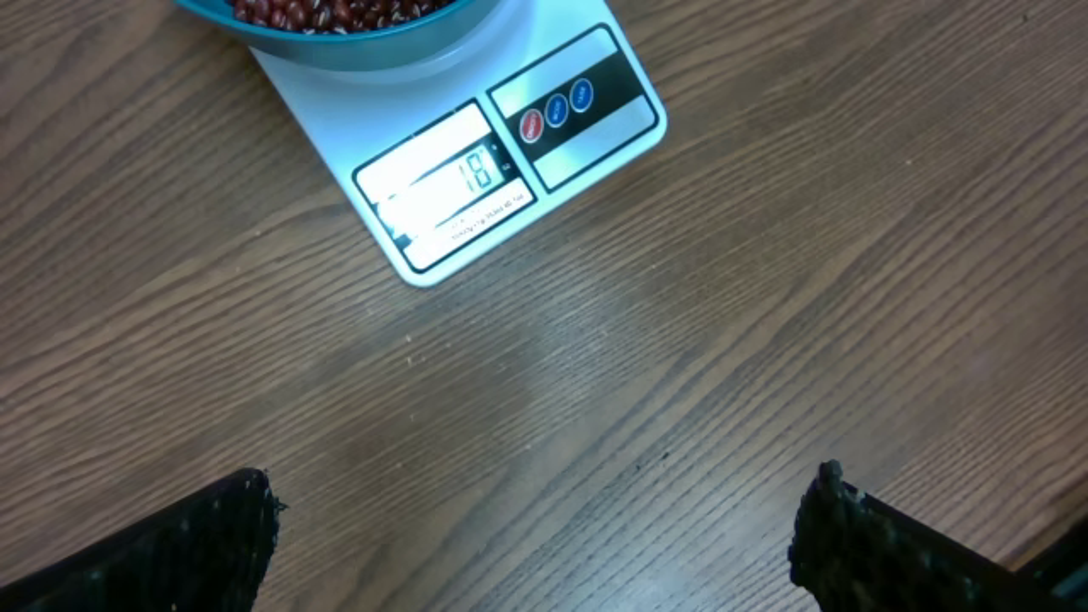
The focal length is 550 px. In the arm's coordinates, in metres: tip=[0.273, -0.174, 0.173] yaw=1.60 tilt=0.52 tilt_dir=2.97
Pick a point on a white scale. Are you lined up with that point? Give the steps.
White scale: pixel (463, 138)
Going straight down, the gripper lands at: (502, 392)
Offset right in the picture ≈ -0.021 m
Offset up in the picture ≈ 0.120 m
Picture right, in the arm's axes = (cos(yaw), sin(yaw)) = (cos(1.60), sin(1.60)) = (-0.029, 1.000)
Picture up, in the arm's axes = (-sin(yaw), cos(yaw)) = (-1.000, -0.029)
Move = offset right × picture right + offset up × picture up = -0.021 × (-0.029, 1.000) + 0.120 × (-1.000, -0.029) = (-0.119, -0.024) m
Target = tip + move = (0.273, -0.174) + (-0.119, -0.024) = (0.154, -0.198) m
Length of the move = √((-0.119)² + (-0.024)²) = 0.121 m
Lined up (within 0.02 m)? 0.121 ≥ 0.02, so no
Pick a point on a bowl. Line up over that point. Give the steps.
Bowl: pixel (391, 48)
Going straight down, the gripper lands at: (502, 392)
Offset right in the picture ≈ -0.046 m
Offset up in the picture ≈ 0.135 m
Picture right, in the arm's axes = (cos(yaw), sin(yaw)) = (cos(1.60), sin(1.60)) = (-0.029, 1.000)
Picture up, in the arm's axes = (-sin(yaw), cos(yaw)) = (-1.000, -0.029)
Move = offset right × picture right + offset up × picture up = -0.046 × (-0.029, 1.000) + 0.135 × (-1.000, -0.029) = (-0.134, -0.050) m
Target = tip + move = (0.273, -0.174) + (-0.134, -0.050) = (0.139, -0.224) m
Length of the move = √((-0.134)² + (-0.050)²) = 0.143 m
Lined up before the move (within 0.02 m)? 0.143 ≥ 0.02, so no
